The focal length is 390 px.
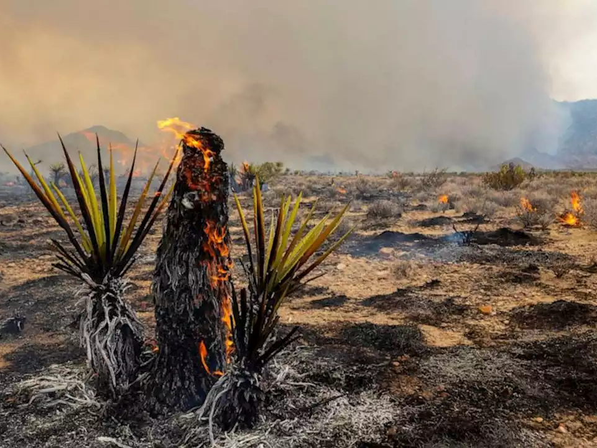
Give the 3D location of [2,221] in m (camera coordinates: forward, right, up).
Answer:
(17.63, -14.06, 0.13)

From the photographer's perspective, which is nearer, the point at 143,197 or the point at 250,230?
the point at 143,197

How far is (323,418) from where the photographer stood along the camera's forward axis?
3912mm

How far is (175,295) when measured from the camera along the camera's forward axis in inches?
147

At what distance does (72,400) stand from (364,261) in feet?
26.6

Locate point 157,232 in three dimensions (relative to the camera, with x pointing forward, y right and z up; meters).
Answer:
(16.17, -5.98, -0.35)

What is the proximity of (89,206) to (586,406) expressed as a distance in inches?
212

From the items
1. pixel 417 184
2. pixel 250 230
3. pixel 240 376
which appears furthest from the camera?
pixel 417 184

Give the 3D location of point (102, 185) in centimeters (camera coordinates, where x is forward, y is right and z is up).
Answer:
(324, -167, 33)

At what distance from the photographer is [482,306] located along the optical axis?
7.33 metres

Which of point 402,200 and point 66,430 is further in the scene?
point 402,200

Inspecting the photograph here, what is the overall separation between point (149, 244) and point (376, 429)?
37.7 feet

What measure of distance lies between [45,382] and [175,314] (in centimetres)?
197

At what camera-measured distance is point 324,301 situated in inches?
311

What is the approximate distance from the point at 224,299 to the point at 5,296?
7191 mm

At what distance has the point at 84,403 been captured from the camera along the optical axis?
154 inches

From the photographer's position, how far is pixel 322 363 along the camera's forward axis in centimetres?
507

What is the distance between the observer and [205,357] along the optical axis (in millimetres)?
3872

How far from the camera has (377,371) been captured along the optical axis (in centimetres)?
492

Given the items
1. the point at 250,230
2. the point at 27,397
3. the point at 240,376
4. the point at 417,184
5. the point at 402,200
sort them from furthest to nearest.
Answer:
the point at 417,184, the point at 402,200, the point at 250,230, the point at 27,397, the point at 240,376

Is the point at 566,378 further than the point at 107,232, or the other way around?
the point at 566,378

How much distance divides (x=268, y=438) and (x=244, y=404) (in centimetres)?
36

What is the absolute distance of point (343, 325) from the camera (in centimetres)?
651
